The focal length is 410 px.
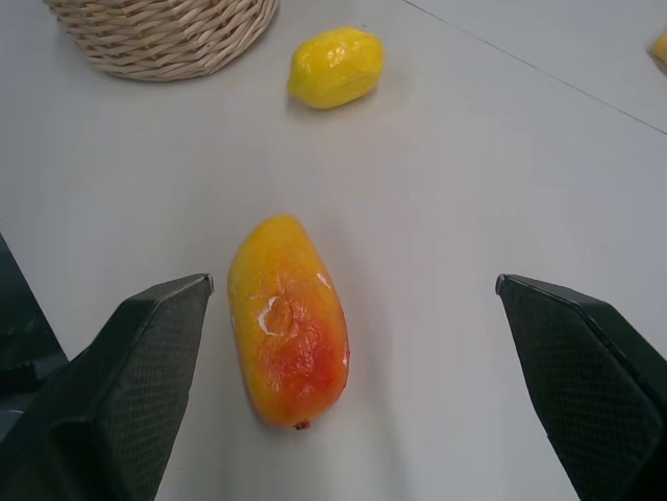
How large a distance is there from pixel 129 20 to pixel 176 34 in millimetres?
33

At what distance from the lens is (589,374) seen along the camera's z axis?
0.068 m

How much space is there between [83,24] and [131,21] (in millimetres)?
45

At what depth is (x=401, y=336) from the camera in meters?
0.228

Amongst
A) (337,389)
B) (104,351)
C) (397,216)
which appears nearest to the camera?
(104,351)

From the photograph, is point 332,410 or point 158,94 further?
point 158,94

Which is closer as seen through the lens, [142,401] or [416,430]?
[142,401]

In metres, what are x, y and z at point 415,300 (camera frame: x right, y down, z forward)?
(0.050, 0.029, 0.238)

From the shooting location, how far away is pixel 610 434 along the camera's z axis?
63 mm

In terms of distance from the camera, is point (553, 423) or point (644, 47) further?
point (644, 47)

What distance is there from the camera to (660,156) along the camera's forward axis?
291 millimetres

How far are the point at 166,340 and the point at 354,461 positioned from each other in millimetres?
159

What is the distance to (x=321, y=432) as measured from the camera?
20.9 centimetres

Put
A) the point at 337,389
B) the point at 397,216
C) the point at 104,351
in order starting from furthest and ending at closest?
the point at 397,216
the point at 337,389
the point at 104,351

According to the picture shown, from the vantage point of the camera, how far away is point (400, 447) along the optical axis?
0.202 metres

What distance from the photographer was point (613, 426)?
6.2cm

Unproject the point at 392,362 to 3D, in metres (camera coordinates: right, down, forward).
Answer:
(0.035, 0.061, 0.222)

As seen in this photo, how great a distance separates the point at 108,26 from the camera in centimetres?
30.2

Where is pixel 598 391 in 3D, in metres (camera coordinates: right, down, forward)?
(0.044, 0.023, 0.066)

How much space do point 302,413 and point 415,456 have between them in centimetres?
6.2

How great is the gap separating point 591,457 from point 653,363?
19mm

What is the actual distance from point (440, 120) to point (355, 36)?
8.7cm

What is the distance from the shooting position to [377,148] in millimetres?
298
